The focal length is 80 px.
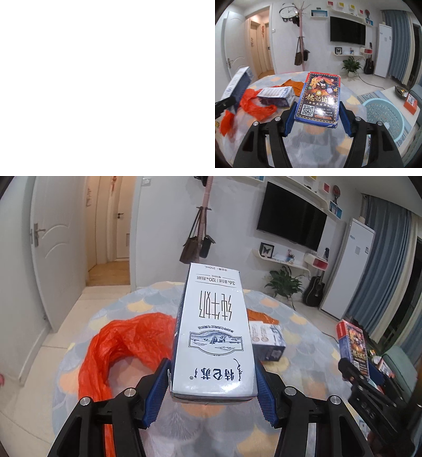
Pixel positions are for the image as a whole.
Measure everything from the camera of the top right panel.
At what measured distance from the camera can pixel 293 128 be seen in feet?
0.557

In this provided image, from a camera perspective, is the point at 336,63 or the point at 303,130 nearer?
the point at 303,130

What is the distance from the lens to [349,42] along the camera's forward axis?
1640 mm

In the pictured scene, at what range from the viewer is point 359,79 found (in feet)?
6.120

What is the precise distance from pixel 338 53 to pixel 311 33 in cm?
79.0

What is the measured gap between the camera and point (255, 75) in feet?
5.852

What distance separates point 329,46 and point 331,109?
1.800 meters

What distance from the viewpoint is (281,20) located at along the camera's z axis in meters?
1.128

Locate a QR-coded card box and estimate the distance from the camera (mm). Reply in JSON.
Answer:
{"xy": [318, 98], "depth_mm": 115}

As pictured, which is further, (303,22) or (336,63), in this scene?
(336,63)

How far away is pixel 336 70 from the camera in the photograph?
1.991 meters

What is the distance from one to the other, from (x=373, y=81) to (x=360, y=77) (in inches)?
15.87

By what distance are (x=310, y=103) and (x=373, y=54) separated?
2.746 metres

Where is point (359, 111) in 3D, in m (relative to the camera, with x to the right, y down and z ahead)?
(0.121, 0.082, 0.204)

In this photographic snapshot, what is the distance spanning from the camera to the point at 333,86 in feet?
0.413

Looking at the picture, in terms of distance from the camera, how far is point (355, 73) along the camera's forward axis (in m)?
2.091

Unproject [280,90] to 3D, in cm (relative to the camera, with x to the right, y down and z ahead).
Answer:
(-11.9, 2.0, 22.9)

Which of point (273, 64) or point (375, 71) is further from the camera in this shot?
point (375, 71)
